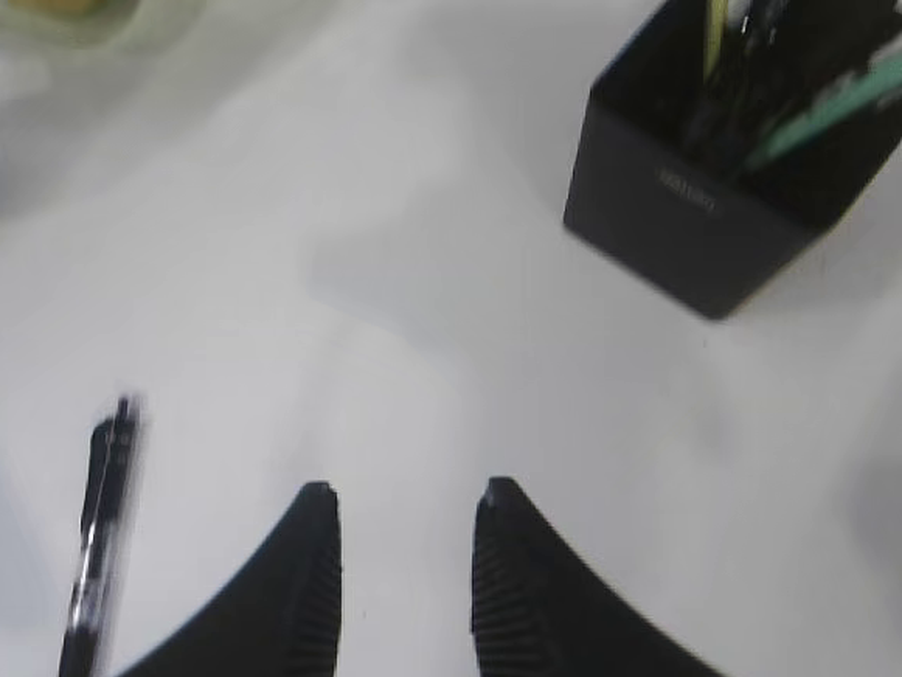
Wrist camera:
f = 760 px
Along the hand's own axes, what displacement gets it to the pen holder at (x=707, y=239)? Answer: 10 cm right, 0 cm up and 13 cm forward
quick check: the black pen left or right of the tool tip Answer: left
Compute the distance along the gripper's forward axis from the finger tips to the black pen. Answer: about 17 cm
